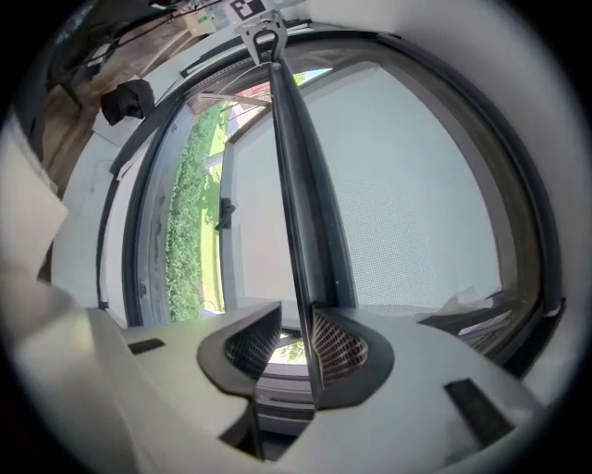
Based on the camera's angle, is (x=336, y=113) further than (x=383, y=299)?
Yes

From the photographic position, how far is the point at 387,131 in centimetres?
27.1

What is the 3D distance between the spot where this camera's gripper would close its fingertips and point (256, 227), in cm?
37.3

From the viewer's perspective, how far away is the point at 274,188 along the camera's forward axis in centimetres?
43.0

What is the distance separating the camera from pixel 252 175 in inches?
19.68

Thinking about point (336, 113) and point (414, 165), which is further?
point (336, 113)

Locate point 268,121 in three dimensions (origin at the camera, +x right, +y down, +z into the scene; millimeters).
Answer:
(-119, -475, 496)

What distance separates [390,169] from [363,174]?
0.065 meters

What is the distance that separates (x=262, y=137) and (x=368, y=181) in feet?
1.558

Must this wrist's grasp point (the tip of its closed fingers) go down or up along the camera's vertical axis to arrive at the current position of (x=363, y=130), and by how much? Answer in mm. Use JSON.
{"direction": "up", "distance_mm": 326}

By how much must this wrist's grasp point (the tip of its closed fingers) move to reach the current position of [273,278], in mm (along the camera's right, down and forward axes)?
(-60, 76, 283)

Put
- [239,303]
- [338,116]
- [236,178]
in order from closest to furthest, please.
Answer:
[338,116] < [239,303] < [236,178]

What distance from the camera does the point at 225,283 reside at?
0.453m

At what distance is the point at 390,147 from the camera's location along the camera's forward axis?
267mm

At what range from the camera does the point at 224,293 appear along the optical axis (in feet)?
1.449

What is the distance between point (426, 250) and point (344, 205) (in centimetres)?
19.1

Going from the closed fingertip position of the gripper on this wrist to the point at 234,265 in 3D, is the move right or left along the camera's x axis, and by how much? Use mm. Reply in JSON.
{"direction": "left", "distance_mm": 224}

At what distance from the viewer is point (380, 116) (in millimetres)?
279

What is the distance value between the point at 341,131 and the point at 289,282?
44.2cm

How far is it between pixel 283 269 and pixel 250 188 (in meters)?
0.324

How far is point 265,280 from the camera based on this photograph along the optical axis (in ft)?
1.323

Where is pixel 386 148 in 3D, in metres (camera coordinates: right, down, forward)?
(0.215, -0.205, 0.272)

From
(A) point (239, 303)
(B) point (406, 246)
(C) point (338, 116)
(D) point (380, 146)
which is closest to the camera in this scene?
(B) point (406, 246)

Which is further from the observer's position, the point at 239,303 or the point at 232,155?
the point at 232,155

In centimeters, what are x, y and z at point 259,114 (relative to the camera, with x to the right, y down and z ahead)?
(-16.0, -51.3, 48.4)

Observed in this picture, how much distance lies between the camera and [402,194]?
248 mm

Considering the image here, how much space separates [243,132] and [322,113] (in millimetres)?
391
